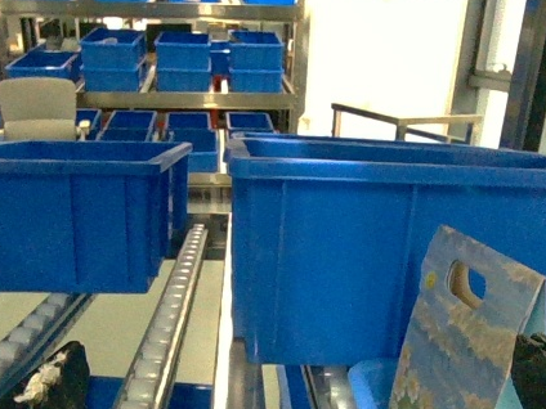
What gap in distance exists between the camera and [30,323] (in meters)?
0.567

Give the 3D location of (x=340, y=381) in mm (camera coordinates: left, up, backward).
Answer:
(-59, -157, -449)

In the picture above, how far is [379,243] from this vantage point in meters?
0.404

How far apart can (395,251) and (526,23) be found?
653 mm

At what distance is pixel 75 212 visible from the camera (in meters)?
0.627

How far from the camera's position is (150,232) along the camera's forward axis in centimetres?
65.8

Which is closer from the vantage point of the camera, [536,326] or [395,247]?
[536,326]

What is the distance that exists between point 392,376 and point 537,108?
64.4 cm

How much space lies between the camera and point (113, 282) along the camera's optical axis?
65.1 cm

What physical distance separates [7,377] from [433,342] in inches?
15.27

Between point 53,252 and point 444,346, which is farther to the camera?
point 53,252

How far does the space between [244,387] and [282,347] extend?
0.046 meters

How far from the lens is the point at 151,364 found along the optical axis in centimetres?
48.0

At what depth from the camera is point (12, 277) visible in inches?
25.04

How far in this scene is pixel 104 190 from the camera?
2.051 ft

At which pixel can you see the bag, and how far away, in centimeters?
(455, 383), 28.1 centimeters

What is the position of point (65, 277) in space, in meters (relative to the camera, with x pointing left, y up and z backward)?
(0.263, -0.092, -0.642)

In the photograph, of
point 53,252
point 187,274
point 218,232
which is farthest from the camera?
point 218,232
